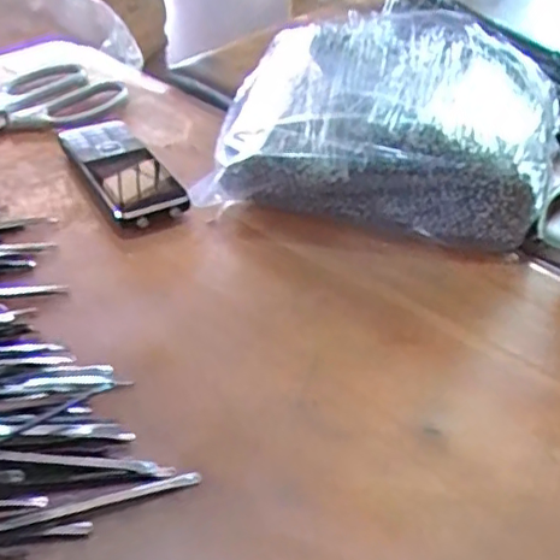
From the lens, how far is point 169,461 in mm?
320

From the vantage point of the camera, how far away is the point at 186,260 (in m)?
0.431

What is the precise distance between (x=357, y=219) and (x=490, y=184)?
0.297 feet

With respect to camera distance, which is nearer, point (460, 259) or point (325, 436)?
point (325, 436)

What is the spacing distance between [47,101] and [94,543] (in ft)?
1.272

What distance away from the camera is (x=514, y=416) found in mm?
353

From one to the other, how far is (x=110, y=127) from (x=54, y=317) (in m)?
0.203

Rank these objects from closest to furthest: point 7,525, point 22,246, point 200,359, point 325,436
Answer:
point 7,525 < point 325,436 < point 200,359 < point 22,246

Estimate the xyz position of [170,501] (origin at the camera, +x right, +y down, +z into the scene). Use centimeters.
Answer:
(-4.8, 9.8, 30.8)

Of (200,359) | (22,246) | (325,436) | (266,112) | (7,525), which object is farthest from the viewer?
(266,112)

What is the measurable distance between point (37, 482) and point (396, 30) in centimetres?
43.0

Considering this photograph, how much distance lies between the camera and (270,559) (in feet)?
0.946

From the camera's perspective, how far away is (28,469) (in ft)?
1.002

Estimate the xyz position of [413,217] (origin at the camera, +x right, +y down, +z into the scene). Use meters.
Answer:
(0.088, -0.041, 0.452)

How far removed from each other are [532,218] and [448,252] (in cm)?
5.7

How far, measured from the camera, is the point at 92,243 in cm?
44.1

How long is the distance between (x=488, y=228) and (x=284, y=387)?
180 millimetres

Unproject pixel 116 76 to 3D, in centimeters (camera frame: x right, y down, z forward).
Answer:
(-14.3, -17.8, 60.0)

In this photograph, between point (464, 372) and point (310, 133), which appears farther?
point (310, 133)

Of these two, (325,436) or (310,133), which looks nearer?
(325,436)

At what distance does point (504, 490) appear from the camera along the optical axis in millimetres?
320

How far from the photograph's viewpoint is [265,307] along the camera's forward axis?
40.0 cm

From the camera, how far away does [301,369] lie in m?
0.365
